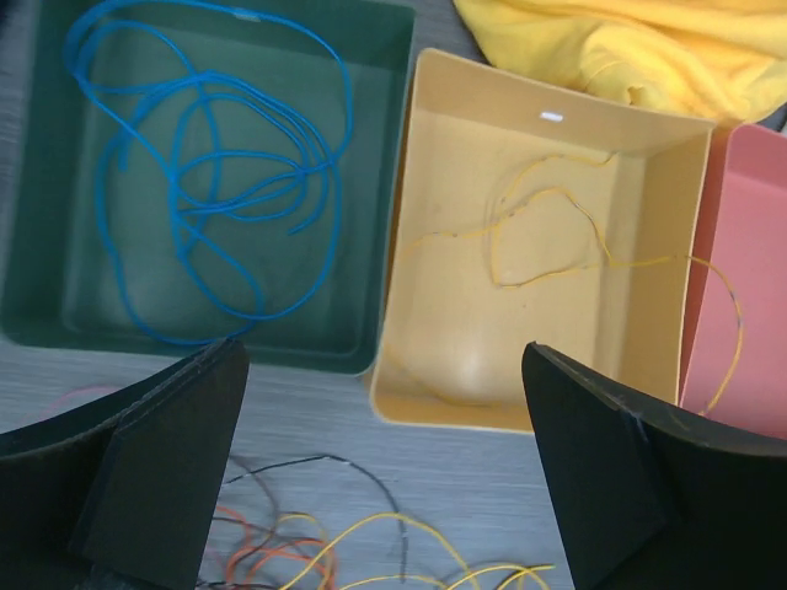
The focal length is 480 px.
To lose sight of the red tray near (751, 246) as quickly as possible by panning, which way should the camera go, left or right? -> left
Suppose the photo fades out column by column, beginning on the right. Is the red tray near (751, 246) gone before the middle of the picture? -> yes
